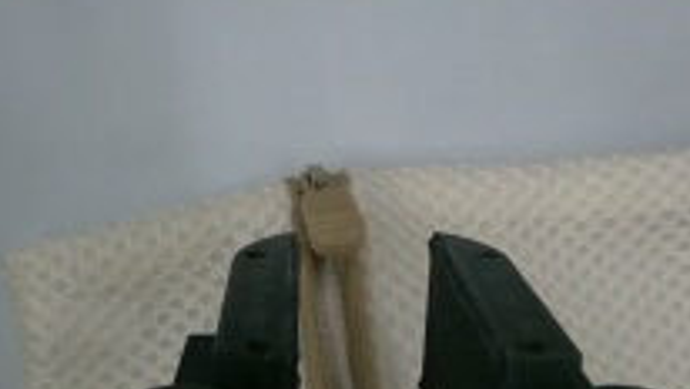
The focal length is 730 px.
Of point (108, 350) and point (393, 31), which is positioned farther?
point (393, 31)

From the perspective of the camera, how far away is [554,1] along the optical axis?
170 millimetres

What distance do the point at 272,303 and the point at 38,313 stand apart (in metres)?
0.085

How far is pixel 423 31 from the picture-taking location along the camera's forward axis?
0.166 metres

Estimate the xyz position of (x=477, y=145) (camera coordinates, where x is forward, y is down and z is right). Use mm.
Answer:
(162, -10, 29)

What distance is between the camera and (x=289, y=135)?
6.22 inches

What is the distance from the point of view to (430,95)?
16.3 cm

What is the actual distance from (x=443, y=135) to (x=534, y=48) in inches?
1.14

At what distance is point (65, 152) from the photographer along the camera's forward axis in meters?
0.153

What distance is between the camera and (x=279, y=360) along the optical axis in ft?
0.233

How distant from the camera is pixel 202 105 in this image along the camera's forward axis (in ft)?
0.517

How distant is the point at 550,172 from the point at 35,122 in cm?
11.1

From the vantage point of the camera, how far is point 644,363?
0.148 meters

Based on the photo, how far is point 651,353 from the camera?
14.9 cm

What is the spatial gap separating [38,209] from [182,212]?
0.102ft

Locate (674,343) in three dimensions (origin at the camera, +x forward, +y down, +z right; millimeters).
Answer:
(149, 30, 67)

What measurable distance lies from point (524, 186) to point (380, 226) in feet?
0.110

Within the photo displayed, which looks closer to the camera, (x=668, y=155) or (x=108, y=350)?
(x=108, y=350)

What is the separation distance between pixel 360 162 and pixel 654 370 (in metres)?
0.073

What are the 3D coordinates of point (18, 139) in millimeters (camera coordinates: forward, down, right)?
(153, -12, -70)
